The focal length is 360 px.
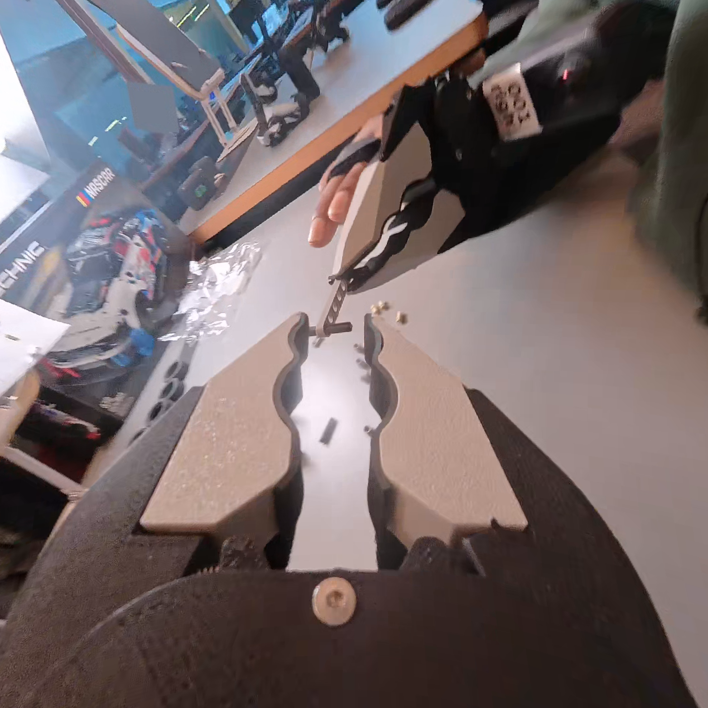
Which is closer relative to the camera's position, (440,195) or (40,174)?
(440,195)

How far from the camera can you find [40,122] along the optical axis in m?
0.53

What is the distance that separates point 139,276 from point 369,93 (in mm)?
503

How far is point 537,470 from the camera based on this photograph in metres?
0.08

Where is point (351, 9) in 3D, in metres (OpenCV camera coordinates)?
(-0.019, -2.095, 2.206)

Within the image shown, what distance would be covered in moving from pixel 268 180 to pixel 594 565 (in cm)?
75.3

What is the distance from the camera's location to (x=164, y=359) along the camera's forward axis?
63.1cm

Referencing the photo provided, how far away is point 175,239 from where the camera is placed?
2.303 ft

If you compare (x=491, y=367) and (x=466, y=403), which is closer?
(x=466, y=403)

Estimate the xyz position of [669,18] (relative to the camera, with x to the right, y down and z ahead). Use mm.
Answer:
(149, -158, 178)

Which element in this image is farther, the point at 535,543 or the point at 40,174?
the point at 40,174

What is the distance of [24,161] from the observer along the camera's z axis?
22.65 inches

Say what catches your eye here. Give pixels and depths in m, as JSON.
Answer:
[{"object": "grey worktop", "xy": [538, 387], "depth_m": 0.240}, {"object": "perforated lego beam", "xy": [333, 305], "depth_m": 0.178}]

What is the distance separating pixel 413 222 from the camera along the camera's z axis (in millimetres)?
220

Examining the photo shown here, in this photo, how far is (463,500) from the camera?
69 millimetres

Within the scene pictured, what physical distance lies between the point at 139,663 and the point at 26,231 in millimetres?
675

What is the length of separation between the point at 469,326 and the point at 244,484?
0.26 m

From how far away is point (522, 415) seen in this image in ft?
0.77
